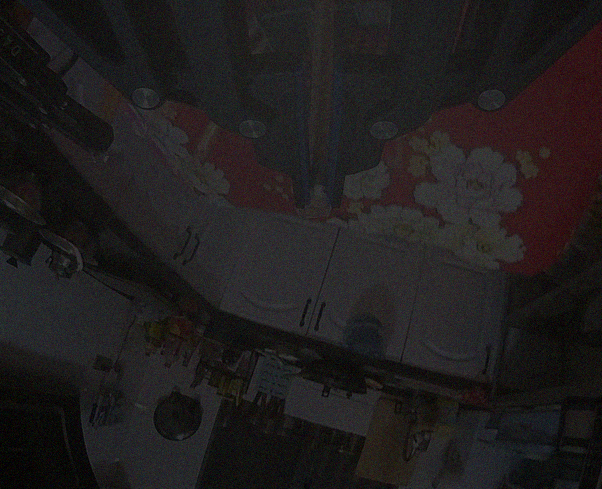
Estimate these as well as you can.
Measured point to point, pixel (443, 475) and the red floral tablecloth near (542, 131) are 1.69 m apart.
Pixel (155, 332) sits 1.68 m from the camera.
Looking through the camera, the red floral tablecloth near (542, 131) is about 0.33 m away.
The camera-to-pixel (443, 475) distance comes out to 1.33 m.
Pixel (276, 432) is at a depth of 1.76 m.
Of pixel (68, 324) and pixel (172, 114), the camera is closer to pixel (172, 114).
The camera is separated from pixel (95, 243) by 0.74 m.
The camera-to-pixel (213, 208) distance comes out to 1.25 m.
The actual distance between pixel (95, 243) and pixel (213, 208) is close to 0.56 m.
